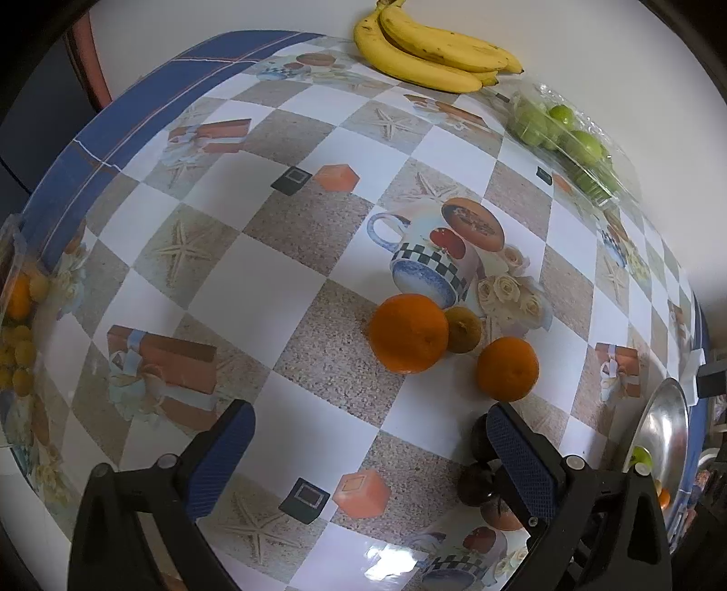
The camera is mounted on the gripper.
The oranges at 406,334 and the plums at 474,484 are 4 inches apart.
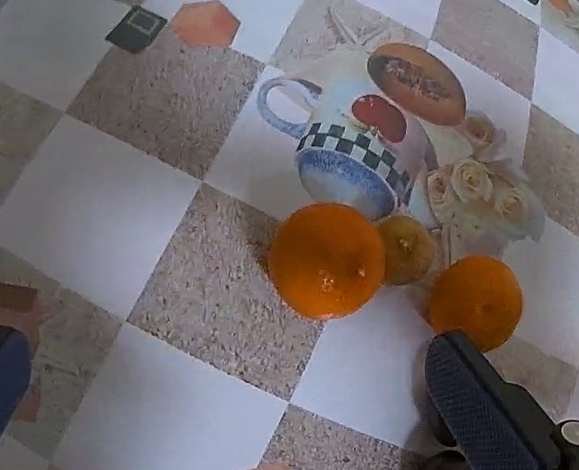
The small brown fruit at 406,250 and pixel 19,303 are 6 inches apart.
